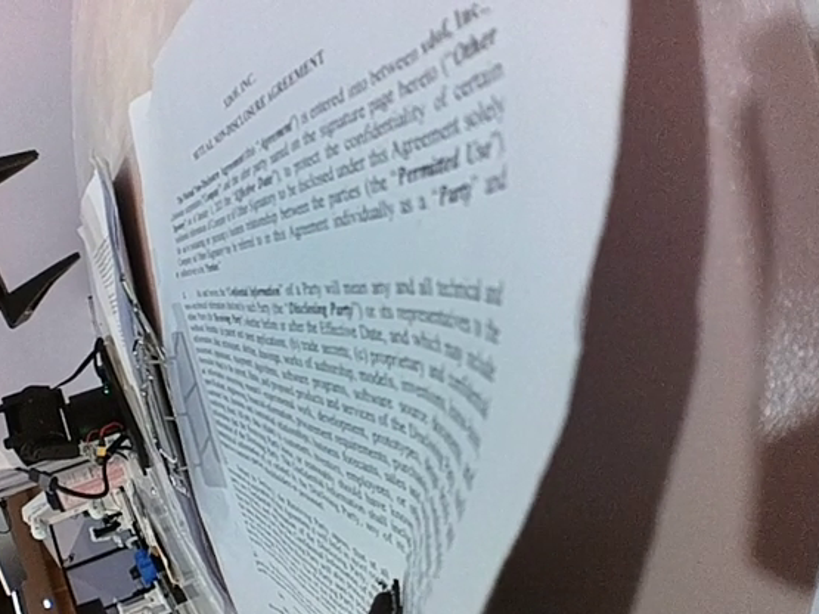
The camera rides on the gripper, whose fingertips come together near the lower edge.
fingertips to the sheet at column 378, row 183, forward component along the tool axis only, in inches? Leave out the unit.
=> 0.8
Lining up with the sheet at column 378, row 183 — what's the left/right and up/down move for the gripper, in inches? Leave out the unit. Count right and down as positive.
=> (-0.2, -3.1)
